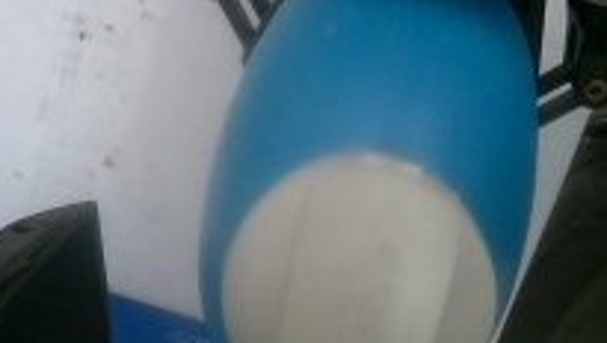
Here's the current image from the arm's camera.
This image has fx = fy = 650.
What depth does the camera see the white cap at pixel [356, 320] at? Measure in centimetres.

Approximately 5.8 centimetres.

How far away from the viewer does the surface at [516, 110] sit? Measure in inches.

Approximately 3.2 inches.

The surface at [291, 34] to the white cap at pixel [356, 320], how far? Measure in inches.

Approximately 1.6 inches.

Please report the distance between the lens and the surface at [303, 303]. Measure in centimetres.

Approximately 6.0 centimetres.

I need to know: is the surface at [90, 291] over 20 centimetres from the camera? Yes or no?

No.

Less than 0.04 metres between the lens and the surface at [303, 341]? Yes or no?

No.

